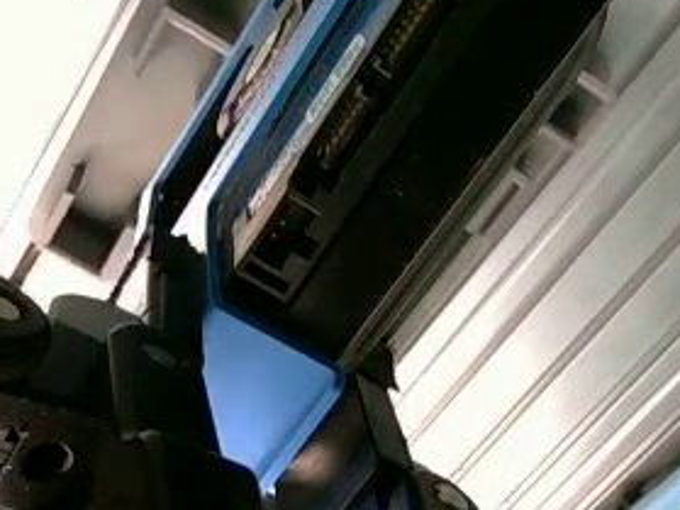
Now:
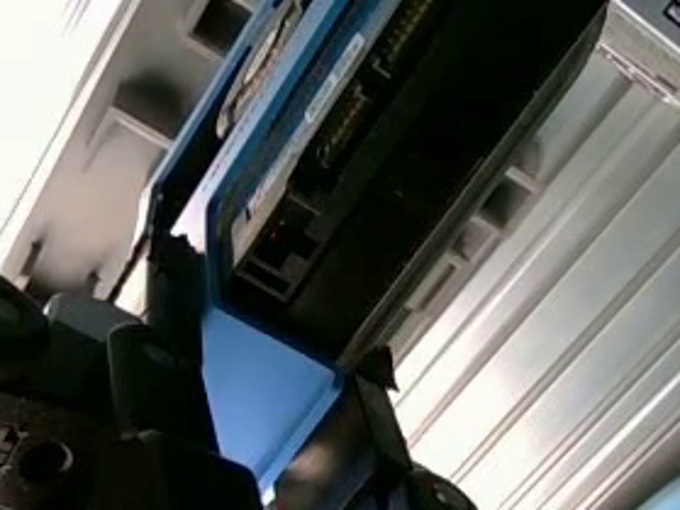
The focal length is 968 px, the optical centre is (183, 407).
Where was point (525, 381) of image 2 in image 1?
[580, 319]
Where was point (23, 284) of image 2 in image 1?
[62, 212]
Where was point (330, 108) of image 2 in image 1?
moved
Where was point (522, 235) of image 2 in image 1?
[591, 151]
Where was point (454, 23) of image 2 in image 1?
moved
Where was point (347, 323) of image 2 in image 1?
moved
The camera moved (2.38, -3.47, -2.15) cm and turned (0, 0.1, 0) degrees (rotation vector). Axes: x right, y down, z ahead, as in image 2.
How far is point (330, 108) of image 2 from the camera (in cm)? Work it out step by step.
Same point in image 1: it moved, so can't triangulate
Depth by eye ≈ 13.4 cm
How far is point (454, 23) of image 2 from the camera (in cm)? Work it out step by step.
Same point in image 1: it moved, so can't triangulate
Depth by eye ≈ 12.7 cm
